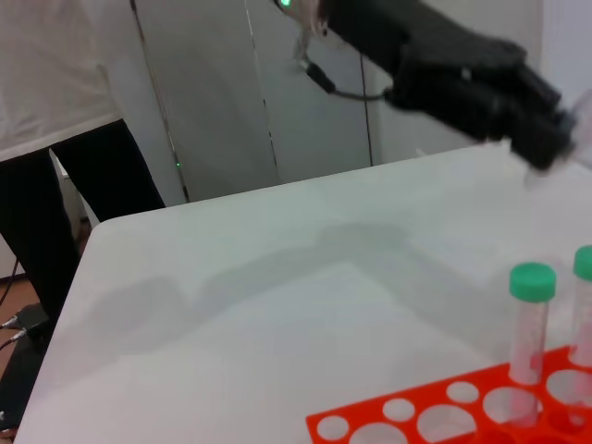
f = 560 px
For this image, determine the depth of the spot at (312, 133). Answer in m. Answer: About 2.01 meters.
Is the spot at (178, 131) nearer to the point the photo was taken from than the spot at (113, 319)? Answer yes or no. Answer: No.
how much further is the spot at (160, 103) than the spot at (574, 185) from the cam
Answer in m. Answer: About 1.24 meters.
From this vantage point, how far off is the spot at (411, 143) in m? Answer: About 1.61 meters.
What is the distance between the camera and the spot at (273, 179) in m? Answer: About 2.10 meters.
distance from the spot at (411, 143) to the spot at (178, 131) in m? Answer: About 0.82 meters.
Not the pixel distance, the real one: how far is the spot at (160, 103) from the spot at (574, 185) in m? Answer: About 1.52 meters.
